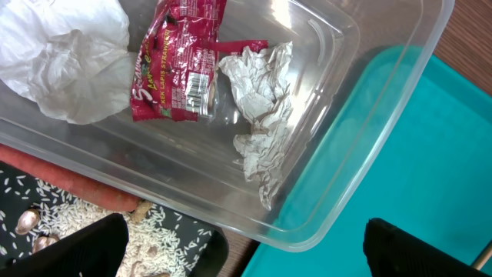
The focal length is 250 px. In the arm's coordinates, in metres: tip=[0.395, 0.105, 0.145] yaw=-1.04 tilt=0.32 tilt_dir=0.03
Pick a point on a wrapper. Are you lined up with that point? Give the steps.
Wrapper: pixel (176, 69)
Going straight down, the gripper lands at: (222, 148)
Error right in the image ≈ -0.037 m
Error up in the image ≈ 0.069 m
Image right, in the arm's axes = (cos(yaw), sin(yaw)) = (cos(-1.04), sin(-1.04)) = (0.506, -0.862)
Image up, in the arm's axes = (-sin(yaw), cos(yaw)) = (0.862, 0.506)
Move = error right × image right + error up × image up = -0.037 × (0.506, -0.862) + 0.069 × (0.862, 0.506) = (0.041, 0.067) m
Goal = tip + move = (0.395, 0.105) + (0.041, 0.067) = (0.436, 0.172) m
Length of the move = √(0.041² + 0.067²) = 0.079 m
Lined up (within 0.02 m)? 0.079 ≥ 0.02, so no
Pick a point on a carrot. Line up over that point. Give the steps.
Carrot: pixel (77, 185)
Going straight down, the gripper lands at: (222, 148)
Error right in the image ≈ -0.120 m
Error up in the image ≈ -0.025 m
Image right, in the arm's axes = (cos(yaw), sin(yaw)) = (cos(-1.04), sin(-1.04)) = (0.506, -0.862)
Image up, in the arm's axes = (-sin(yaw), cos(yaw)) = (0.862, 0.506)
Move = error right × image right + error up × image up = -0.120 × (0.506, -0.862) + (-0.025) × (0.862, 0.506) = (-0.082, 0.091) m
Goal = tip + move = (0.395, 0.105) + (-0.082, 0.091) = (0.313, 0.196) m
Length of the move = √((-0.082)² + 0.091²) = 0.122 m
Lined up already (within 0.02 m)? 0.122 ≥ 0.02, so no
